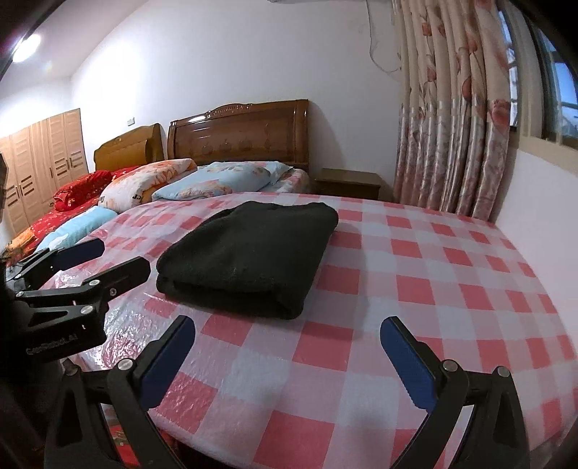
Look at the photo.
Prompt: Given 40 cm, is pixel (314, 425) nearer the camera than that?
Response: Yes.

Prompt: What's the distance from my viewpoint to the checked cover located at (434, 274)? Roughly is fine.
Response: 30 cm.

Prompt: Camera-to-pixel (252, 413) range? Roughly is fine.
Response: 16 cm.

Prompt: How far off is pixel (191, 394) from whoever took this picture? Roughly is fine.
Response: 17 cm.

